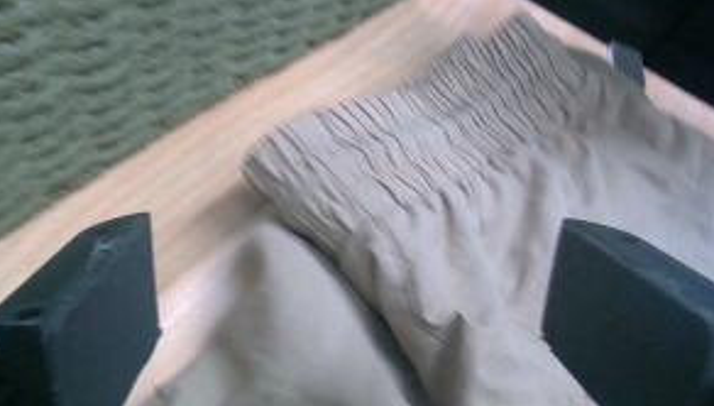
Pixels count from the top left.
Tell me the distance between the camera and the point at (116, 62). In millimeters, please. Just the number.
168
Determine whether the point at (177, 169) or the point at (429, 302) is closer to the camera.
point at (429, 302)
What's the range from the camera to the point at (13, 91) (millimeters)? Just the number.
140
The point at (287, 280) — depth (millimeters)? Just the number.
150
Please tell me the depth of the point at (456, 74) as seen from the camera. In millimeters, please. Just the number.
259
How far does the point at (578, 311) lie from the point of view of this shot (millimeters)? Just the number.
93
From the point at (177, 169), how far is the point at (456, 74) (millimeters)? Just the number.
136
